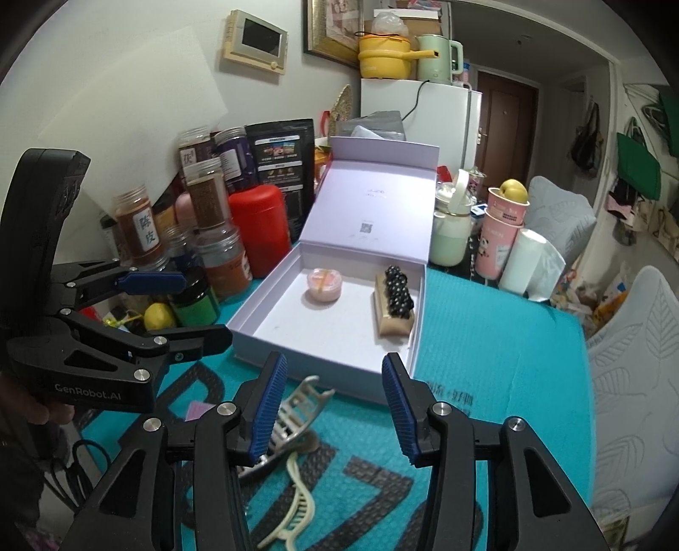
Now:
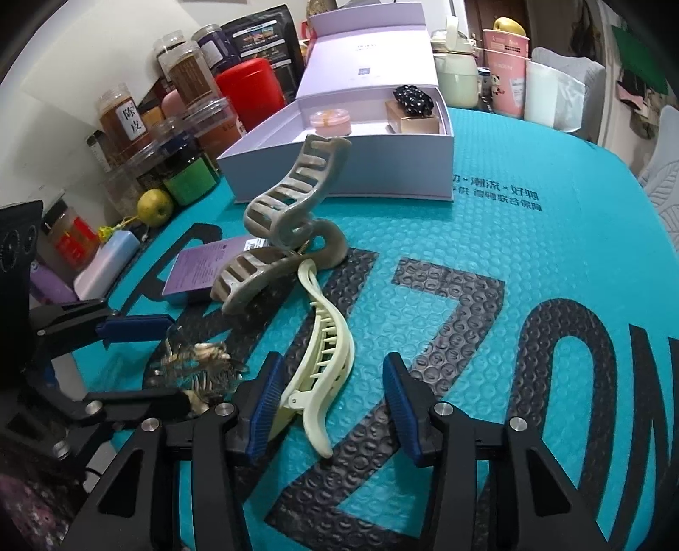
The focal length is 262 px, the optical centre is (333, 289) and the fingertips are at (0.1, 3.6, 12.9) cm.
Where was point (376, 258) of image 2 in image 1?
[336, 453]
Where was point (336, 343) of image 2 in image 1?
[306, 511]
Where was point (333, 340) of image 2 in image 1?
[304, 509]
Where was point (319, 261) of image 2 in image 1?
[300, 450]
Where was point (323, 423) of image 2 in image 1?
[294, 545]
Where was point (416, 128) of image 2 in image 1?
[393, 323]
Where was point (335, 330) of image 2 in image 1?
[306, 503]
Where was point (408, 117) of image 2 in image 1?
[389, 315]
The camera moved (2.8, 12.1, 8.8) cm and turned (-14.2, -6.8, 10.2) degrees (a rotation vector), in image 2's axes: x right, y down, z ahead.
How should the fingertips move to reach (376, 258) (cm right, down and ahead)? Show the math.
Match in image 1: (336, 453)
Lens distortion: too large to triangulate
Estimated depth ≈ 17.0 cm
Right of the camera = (x - centre x) · depth / focal length = (376 - 333) · 17.0 / 262 = 2.8 cm
Down from the camera = (y - centre y) · depth / focal length = (258 - 289) · 17.0 / 262 = -2.0 cm
From the fingertips = (right, down, depth) - fingertips = (2.8, -2.0, 17.0) - (0.1, 3.6, 12.9) = (2.7, -5.6, 4.1) cm
Would the fingertips close on that exact spot? no
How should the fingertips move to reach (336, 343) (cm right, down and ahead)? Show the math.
Match in image 1: (306, 511)
Lens distortion: too large to triangulate
Estimated depth ≈ 12.5 cm
Right of the camera = (x - centre x) · depth / focal length = (336 - 333) · 12.5 / 262 = 0.1 cm
Down from the camera = (y - centre y) · depth / focal length = (343 - 289) · 12.5 / 262 = 2.6 cm
From the fingertips = (right, down, depth) - fingertips = (0.1, 2.6, 12.5) - (0.1, 3.6, 12.9) = (0.0, -1.0, -0.4) cm
Would the fingertips close on that exact spot? maybe
